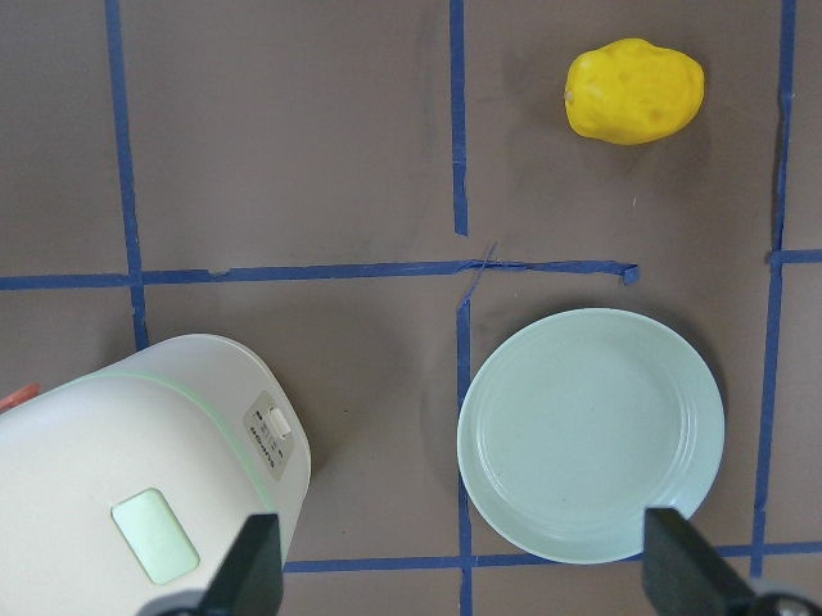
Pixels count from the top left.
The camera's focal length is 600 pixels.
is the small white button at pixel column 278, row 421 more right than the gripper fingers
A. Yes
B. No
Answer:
B
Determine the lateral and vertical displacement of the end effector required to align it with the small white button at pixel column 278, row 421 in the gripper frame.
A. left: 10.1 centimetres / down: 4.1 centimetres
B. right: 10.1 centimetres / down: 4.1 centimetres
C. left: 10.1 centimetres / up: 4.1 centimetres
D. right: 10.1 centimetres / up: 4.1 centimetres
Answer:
A
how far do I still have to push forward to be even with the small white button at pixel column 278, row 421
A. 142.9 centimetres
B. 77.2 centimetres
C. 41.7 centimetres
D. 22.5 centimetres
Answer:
D
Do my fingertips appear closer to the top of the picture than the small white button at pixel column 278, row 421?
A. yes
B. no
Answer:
B
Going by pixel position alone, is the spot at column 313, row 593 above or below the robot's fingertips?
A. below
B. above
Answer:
A
